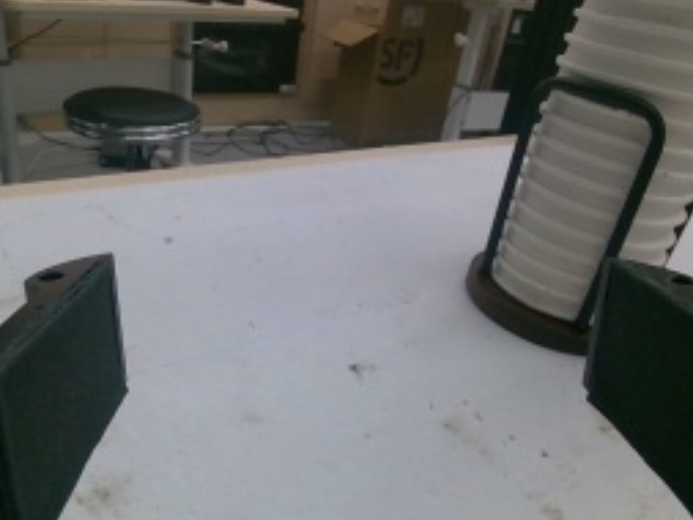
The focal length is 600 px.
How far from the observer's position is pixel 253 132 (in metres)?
2.770

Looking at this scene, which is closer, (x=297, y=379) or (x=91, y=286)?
(x=91, y=286)

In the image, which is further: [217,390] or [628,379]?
[217,390]

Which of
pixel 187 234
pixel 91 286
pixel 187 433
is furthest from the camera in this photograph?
pixel 187 234

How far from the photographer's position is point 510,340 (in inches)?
12.78

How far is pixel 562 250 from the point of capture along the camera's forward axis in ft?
1.035

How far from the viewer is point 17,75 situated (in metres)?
1.930

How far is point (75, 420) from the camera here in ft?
0.264

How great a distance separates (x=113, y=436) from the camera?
21.7 centimetres

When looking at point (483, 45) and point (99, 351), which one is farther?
point (483, 45)

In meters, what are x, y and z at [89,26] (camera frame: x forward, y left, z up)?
(1.966, 0.869, 0.790)

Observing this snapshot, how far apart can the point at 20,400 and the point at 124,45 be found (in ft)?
7.340

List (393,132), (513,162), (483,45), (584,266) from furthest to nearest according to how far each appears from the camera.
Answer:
(393,132) → (483,45) → (513,162) → (584,266)

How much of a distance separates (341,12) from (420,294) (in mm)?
2693

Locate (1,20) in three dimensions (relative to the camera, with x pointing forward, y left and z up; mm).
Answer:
(1447, 868, 604)

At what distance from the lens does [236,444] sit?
0.225 m

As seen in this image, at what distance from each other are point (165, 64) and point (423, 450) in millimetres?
2152

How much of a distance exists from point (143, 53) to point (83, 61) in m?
0.207

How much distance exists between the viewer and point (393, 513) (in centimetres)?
20.9

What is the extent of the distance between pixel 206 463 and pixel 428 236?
0.260m

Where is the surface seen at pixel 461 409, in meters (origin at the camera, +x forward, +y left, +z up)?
(0.267, -0.051, -0.067)

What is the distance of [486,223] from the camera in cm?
47.4

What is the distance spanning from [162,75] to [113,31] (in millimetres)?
217
